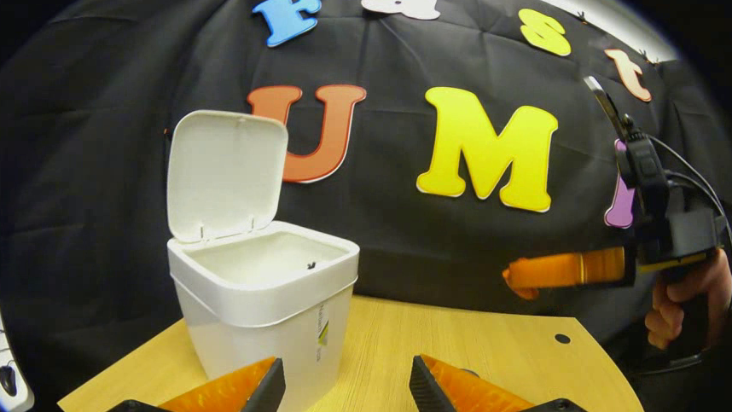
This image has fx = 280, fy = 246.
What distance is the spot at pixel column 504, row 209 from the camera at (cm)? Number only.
58.7

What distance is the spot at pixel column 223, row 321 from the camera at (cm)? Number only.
19.6

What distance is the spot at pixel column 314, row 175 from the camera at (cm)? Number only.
64.4

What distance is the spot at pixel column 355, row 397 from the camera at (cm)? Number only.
32.8

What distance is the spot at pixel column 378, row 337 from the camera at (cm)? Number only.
52.0

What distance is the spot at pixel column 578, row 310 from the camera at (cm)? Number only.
59.6

